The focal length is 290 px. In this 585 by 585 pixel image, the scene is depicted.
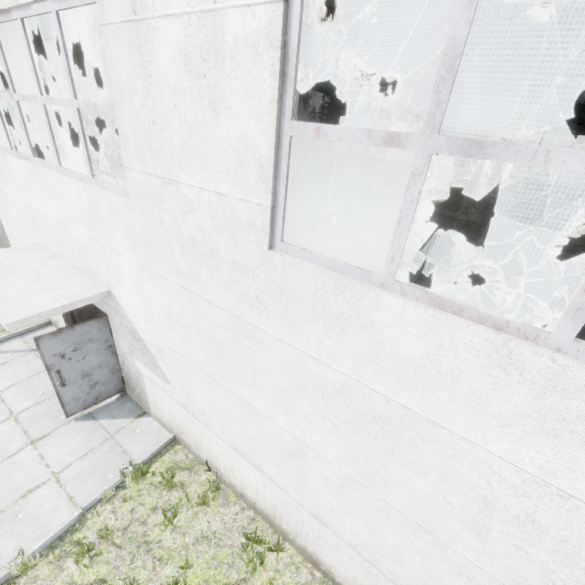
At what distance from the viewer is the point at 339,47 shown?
10.6 meters

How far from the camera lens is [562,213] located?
13422 millimetres

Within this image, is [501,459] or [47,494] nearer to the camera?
[501,459]

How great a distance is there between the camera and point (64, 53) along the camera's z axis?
3725 mm

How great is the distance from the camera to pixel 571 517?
2066 millimetres

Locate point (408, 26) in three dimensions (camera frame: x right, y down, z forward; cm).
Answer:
(328, -756, 830)

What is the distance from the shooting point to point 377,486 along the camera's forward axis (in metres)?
3.11

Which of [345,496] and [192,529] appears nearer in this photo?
[345,496]

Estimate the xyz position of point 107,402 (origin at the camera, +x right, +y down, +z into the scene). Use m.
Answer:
(-4.30, 2.56, 6.80)

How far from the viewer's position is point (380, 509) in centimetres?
321

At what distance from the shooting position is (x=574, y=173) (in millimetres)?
31609

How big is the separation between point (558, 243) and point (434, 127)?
16900 millimetres

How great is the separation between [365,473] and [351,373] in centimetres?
127

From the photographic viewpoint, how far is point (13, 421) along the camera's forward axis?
617 centimetres

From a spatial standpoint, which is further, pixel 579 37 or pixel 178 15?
pixel 579 37

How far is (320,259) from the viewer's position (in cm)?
259

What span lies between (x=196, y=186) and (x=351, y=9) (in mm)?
7697

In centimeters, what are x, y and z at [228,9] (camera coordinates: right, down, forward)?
(-49, -213, 221)

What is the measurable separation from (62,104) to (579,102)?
17555 millimetres

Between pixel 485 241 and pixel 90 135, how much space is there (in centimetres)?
1780

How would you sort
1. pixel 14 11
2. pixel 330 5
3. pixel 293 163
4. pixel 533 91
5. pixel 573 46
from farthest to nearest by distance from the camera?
pixel 293 163
pixel 533 91
pixel 573 46
pixel 330 5
pixel 14 11

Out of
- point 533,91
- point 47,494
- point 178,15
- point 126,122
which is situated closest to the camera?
point 178,15

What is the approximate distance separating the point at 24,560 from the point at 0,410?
140 inches
